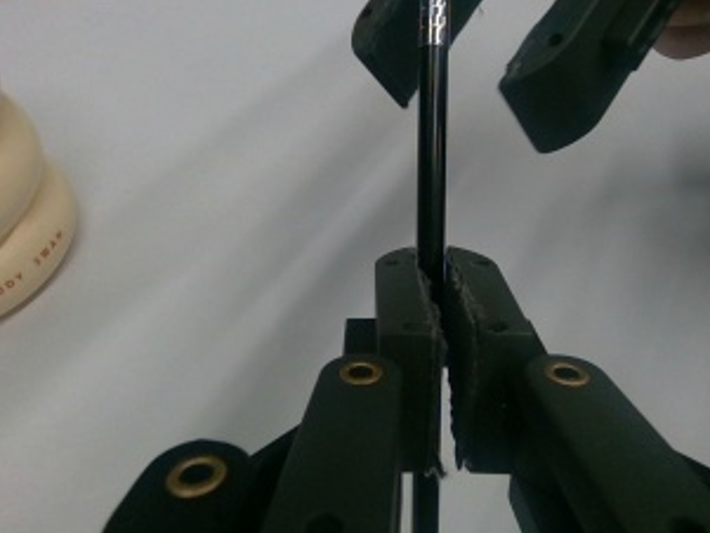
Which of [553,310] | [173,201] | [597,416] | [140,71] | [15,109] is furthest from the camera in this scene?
[140,71]

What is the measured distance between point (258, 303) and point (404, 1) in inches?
5.85

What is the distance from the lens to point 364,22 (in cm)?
13.3

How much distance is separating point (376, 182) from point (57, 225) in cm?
15.0

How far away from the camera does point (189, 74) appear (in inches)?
12.91

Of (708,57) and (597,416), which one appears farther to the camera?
(708,57)

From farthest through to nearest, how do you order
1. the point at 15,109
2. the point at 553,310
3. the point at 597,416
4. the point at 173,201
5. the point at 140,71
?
the point at 140,71, the point at 173,201, the point at 553,310, the point at 15,109, the point at 597,416

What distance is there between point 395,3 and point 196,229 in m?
0.167

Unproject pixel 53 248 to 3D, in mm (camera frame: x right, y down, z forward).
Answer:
(-125, -7, 221)

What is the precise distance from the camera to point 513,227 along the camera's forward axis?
262 mm

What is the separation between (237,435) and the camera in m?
0.200

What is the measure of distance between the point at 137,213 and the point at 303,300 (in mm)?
98

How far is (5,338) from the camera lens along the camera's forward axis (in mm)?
221

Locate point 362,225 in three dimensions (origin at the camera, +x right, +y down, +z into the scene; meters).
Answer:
(0.004, -0.021, 0.261)

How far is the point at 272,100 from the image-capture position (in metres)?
0.316

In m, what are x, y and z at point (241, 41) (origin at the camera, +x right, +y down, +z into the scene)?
(-0.077, -0.154, 0.352)

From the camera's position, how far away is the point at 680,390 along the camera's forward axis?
0.697ft

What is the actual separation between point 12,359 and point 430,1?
21.2 cm

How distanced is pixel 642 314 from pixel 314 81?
23.5cm

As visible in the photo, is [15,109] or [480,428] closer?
[480,428]

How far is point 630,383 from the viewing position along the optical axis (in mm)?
214

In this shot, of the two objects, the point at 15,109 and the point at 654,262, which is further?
the point at 654,262

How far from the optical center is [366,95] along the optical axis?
1.055 feet
